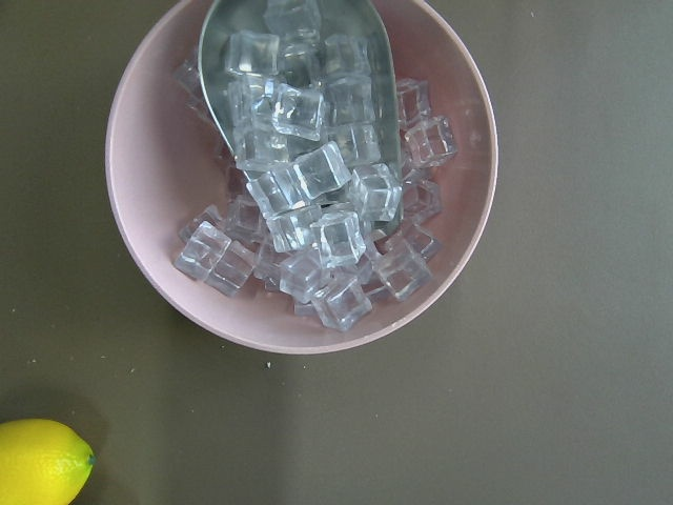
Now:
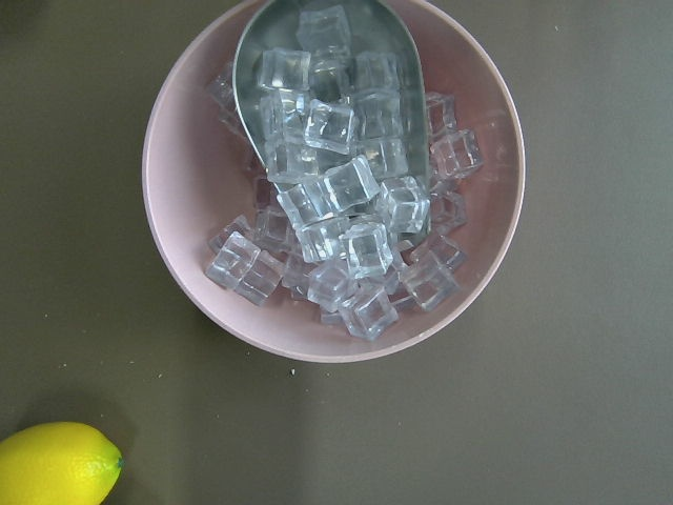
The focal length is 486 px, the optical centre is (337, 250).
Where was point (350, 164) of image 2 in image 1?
[320, 151]
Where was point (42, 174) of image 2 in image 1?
[6, 164]
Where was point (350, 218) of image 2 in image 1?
[323, 207]
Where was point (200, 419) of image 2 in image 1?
[174, 414]
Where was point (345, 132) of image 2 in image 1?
[314, 117]
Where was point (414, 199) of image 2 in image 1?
[387, 186]
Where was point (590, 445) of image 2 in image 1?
[566, 433]
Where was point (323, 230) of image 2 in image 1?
[294, 219]
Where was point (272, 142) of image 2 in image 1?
[241, 128]
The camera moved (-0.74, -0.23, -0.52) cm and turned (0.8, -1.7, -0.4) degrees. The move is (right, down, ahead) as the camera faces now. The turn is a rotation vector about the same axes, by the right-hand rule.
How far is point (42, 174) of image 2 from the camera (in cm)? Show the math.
Match in image 1: (6, 164)
Lens distortion: small
Corrected for the turn = (6, 164) rotated by (-0.8, 1.7, 0.4) degrees = (28, 170)
Parallax in x = 28 - 42 = -14 px
Pixels from centre = 28 - 337 = -309 px
Depth = (focal length * move right - pixels from centre * move ahead) / parallax = (486 * (-0.74) - (-309) * (-0.52)) / (-14) = (-359.64 - 160.68) / (-14) = -520.32 / (-14) = 37.2 cm
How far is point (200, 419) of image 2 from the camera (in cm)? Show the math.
Match in image 1: (174, 414)
Lens distortion: small
Corrected for the turn = (174, 414) rotated by (-0.8, 1.7, 0.4) degrees = (188, 419)
Parallax in x = 188 - 200 = -12 px
Pixels from centre = 188 - 337 = -149 px
Depth = (focal length * move right - pixels from centre * move ahead) / parallax = (486 * (-0.74) - (-149) * (-0.52)) / (-12) = (-359.64 - 77.48) / (-12) = -437.12 / (-12) = 36.4 cm
